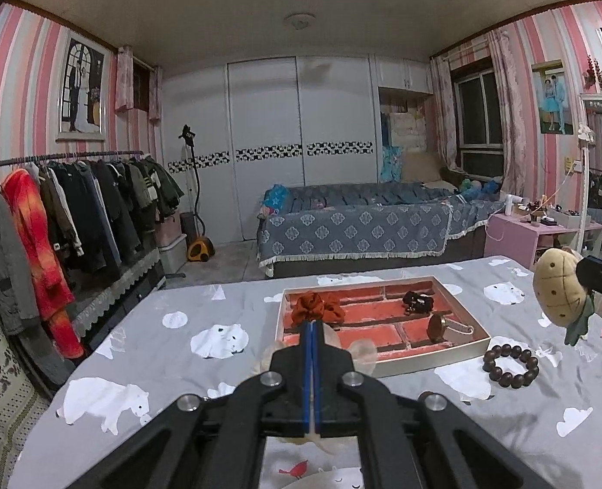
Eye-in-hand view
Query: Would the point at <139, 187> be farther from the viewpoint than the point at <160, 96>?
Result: no
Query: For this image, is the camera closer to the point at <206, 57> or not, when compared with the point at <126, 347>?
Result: no
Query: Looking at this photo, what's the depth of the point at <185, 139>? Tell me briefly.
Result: Close to 2.71 m.
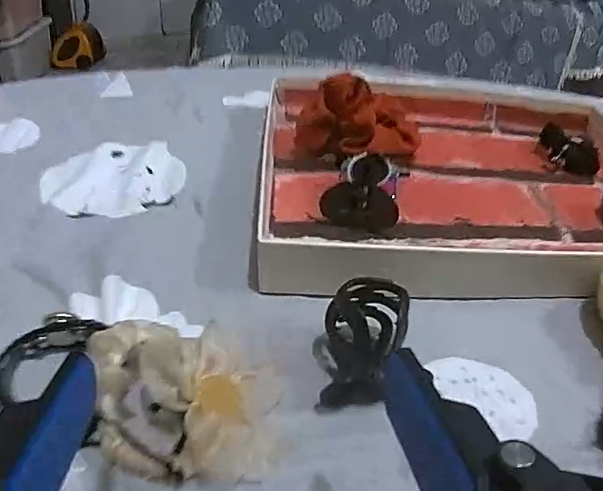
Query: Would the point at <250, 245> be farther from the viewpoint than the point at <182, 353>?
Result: yes
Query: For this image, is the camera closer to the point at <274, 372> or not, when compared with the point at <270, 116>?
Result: yes
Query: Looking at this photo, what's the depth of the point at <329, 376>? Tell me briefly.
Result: Close to 0.22 m.
